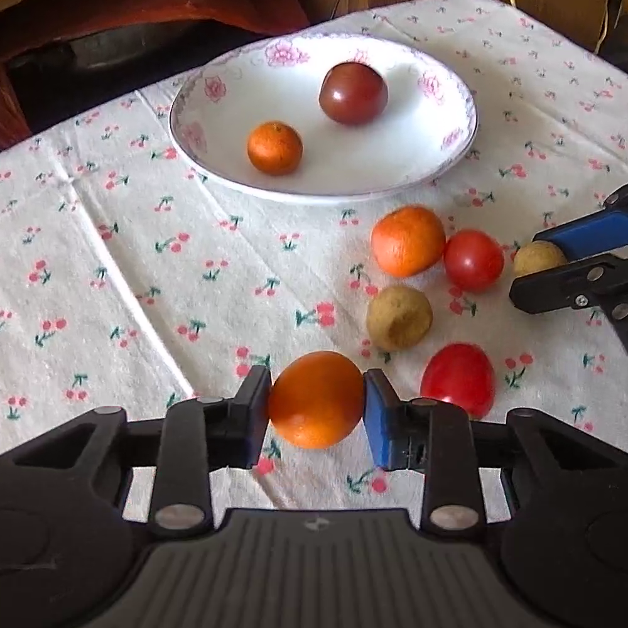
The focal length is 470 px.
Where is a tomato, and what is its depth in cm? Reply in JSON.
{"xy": [475, 260], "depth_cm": 19.4}
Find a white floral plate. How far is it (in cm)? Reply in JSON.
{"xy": [426, 129], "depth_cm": 27.0}
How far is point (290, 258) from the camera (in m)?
0.223
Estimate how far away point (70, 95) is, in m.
0.364
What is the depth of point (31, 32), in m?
0.322
